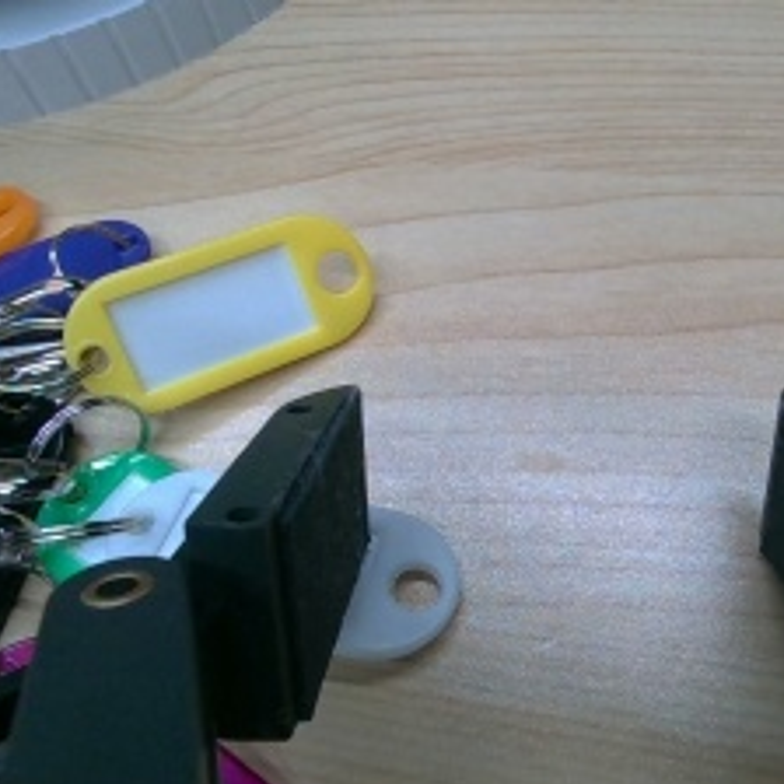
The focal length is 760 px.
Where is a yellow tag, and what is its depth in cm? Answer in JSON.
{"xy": [190, 323], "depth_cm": 11.8}
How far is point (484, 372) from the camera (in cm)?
12.4
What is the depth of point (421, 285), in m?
0.13
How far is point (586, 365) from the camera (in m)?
0.12
